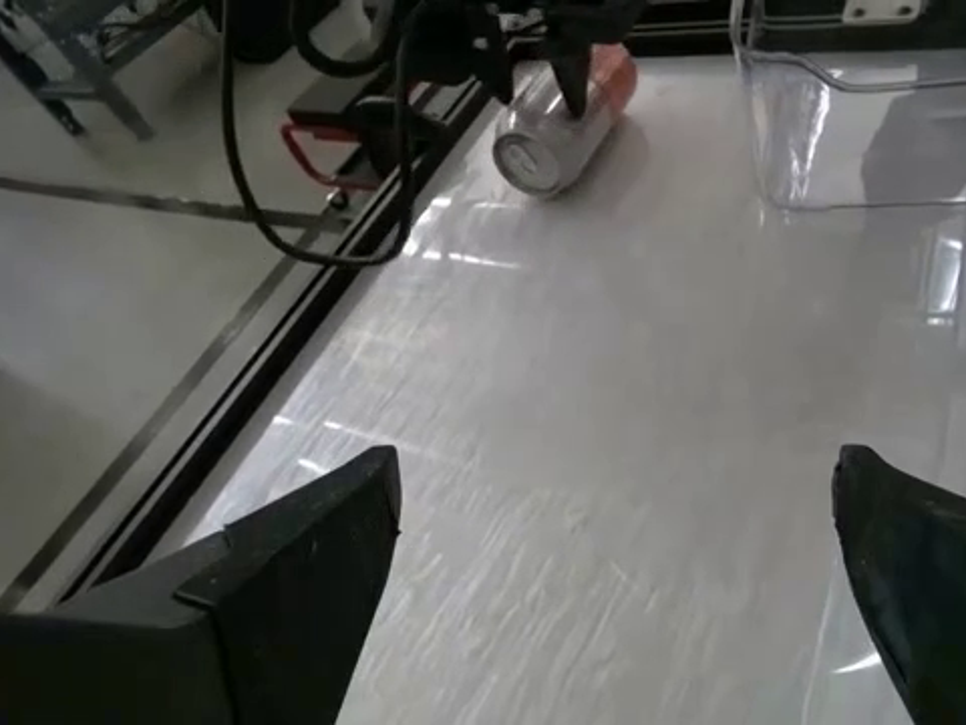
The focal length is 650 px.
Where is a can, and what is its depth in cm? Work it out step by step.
Pixel: (548, 141)
Opposite edges: (525, 85), (602, 140)
Apparent span = √((602 − 525)² + (140 − 85)²) = 95 px
True span ≈ 6.6 cm
Distance from the camera = focal length × true span ÷ apparent span = 650 × 6.6 ÷ 95 = 45.2 cm
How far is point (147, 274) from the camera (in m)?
2.335
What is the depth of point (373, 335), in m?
0.440
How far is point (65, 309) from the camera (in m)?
2.336
